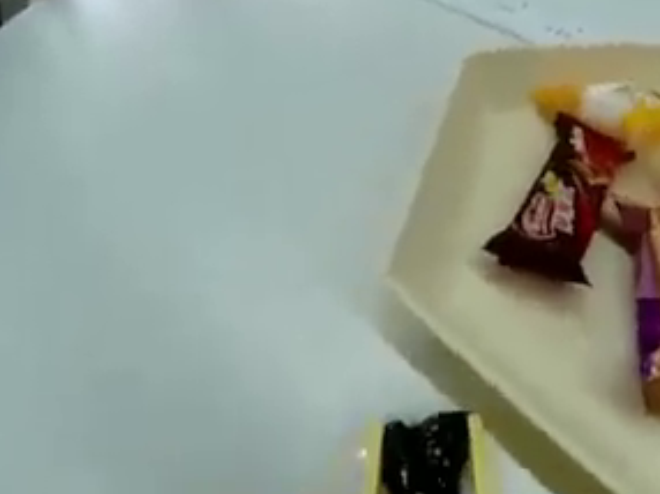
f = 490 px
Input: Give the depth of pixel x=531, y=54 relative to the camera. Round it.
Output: About 19 centimeters from the camera.
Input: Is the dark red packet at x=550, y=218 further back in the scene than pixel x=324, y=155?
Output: No.
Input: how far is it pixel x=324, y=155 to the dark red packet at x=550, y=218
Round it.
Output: Estimated: 10 centimeters.
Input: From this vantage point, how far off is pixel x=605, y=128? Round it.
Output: Depth: 16 centimeters.
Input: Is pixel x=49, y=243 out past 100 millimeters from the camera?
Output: Yes.
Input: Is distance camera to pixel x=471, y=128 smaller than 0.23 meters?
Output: Yes.
